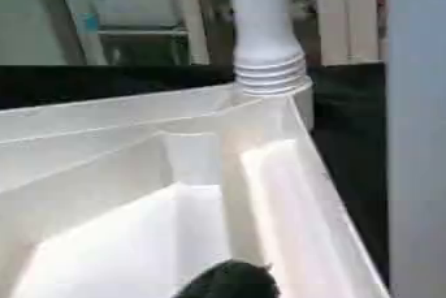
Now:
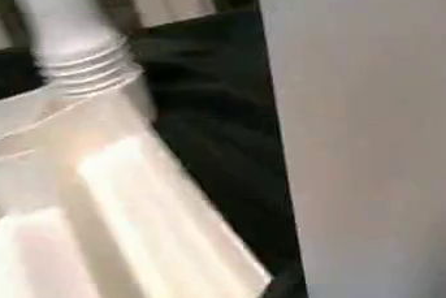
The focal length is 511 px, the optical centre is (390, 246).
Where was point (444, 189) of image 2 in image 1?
out of view
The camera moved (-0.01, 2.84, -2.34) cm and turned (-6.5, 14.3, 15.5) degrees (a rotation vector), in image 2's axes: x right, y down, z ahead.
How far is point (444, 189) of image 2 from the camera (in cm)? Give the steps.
Match in image 1: out of view, so can't triangulate
Depth by eye ≈ 5.1 cm
